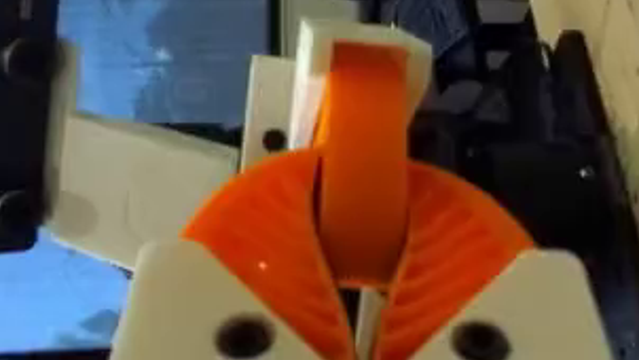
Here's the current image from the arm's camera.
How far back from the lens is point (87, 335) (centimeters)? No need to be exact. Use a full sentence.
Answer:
From the lens, point (87, 335) is about 253 centimeters away.
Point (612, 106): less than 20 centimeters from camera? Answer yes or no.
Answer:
no
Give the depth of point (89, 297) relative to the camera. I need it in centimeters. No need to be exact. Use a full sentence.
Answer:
The estimated depth of point (89, 297) from the camera is 258 centimeters.
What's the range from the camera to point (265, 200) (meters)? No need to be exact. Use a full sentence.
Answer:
The camera is separated from point (265, 200) by 0.14 meters.
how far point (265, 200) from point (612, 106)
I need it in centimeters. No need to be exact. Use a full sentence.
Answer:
Going straight from point (265, 200) to point (612, 106) covers 34 centimeters.
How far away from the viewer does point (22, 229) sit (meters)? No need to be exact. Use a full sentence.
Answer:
From where the picture was taken, point (22, 229) is about 0.35 meters away.
